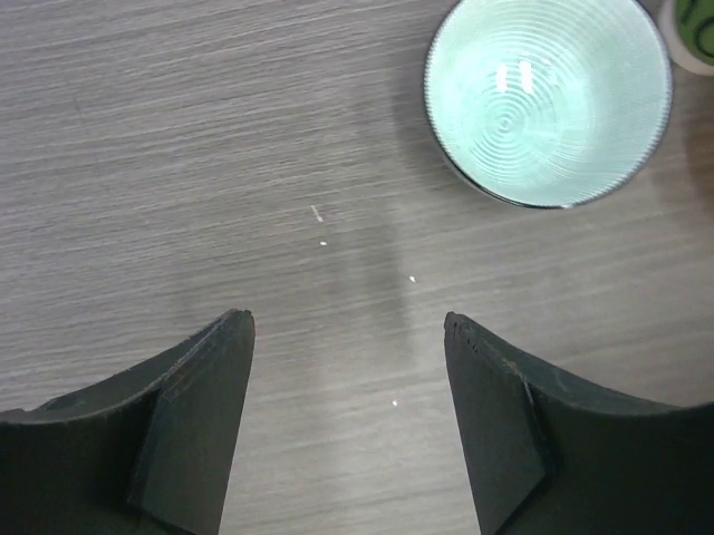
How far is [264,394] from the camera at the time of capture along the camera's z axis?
254mm

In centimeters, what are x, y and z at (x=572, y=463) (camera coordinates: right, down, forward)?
(3.3, 3.0, 6.7)

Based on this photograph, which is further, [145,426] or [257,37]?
[257,37]

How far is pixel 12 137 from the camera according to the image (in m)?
0.256

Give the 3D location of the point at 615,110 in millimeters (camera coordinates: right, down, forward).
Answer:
(128, -79, 215)

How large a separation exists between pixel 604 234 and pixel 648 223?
0.027 meters

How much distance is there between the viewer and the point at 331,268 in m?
0.254

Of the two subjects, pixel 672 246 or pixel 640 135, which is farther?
pixel 672 246

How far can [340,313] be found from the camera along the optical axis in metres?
0.254

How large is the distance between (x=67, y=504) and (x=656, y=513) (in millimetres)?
76

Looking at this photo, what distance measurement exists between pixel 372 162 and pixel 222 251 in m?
0.101

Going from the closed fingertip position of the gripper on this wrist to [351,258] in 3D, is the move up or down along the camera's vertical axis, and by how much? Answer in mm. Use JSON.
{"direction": "up", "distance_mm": 25}

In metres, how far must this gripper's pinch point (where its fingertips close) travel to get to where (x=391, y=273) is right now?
0.108

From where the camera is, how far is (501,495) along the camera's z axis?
0.098 metres

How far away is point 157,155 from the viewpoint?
255 millimetres

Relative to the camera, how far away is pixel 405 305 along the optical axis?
0.831ft

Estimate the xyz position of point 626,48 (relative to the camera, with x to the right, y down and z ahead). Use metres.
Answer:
(0.128, -0.105, 0.206)

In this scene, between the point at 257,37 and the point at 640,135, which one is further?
the point at 257,37

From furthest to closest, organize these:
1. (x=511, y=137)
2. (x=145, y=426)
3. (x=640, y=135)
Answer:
(x=511, y=137), (x=640, y=135), (x=145, y=426)

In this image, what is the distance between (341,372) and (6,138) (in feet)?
0.791

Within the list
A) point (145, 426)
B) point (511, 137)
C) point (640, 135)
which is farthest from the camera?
point (511, 137)

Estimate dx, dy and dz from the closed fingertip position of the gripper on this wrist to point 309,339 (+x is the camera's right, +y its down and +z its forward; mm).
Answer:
(-25, 22, 104)

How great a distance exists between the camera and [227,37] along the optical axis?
0.838 ft

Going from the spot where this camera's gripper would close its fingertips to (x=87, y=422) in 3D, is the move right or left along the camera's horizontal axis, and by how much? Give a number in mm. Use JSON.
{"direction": "left", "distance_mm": 34}

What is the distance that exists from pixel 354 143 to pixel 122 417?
21.2cm

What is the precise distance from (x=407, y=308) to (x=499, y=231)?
0.227ft

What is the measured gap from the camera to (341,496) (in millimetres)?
253
